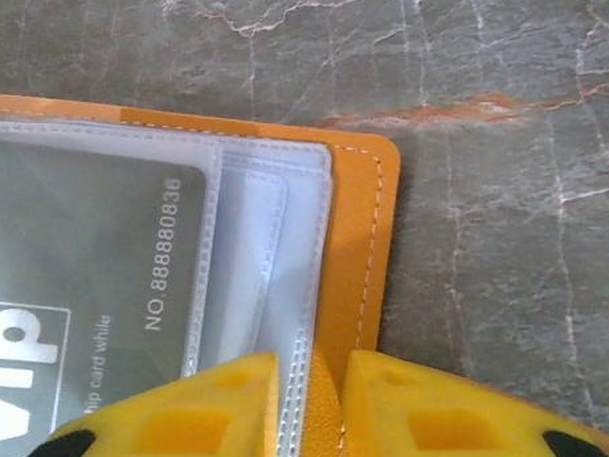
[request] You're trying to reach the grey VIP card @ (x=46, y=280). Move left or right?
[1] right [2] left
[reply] 2
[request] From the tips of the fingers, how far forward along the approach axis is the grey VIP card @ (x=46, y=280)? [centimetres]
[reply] 0.7 centimetres
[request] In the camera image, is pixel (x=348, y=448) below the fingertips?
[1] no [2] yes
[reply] 2
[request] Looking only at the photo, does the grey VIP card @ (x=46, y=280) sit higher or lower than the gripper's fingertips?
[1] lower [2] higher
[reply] 2
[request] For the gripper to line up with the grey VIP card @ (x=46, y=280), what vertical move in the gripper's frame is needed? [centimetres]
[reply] up: 1.6 centimetres
